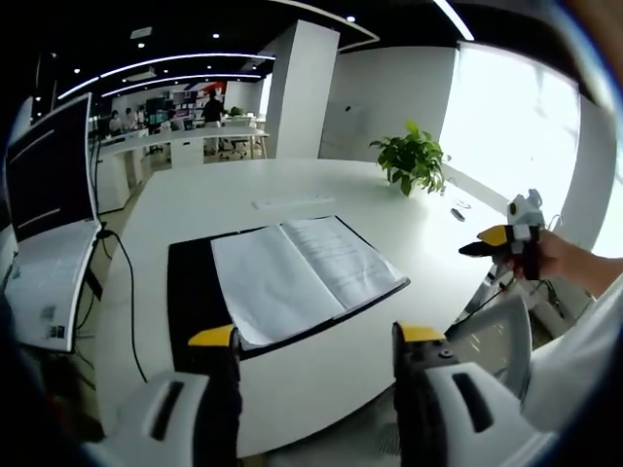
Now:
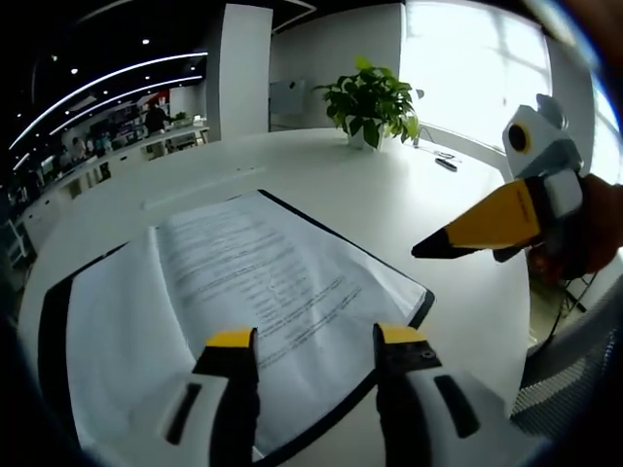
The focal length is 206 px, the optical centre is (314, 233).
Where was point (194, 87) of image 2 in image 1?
[251, 84]
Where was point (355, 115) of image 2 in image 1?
[398, 168]
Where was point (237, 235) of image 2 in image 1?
[330, 239]
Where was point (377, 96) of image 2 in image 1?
[415, 159]
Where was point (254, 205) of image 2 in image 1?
[335, 225]
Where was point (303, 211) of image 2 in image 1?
[359, 234]
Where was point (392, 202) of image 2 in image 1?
[406, 238]
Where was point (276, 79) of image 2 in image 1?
[334, 98]
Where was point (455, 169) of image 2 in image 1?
[463, 220]
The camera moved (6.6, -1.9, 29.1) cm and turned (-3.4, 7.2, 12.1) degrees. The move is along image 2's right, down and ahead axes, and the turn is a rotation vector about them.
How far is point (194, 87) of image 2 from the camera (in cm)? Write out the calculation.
Match in image 1: (251, 84)
Lens distortion: too large to triangulate
Estimated depth ≈ 442.2 cm
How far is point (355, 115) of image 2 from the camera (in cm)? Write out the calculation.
Match in image 1: (398, 168)
Lens distortion: too large to triangulate
Estimated depth ≈ 61.1 cm
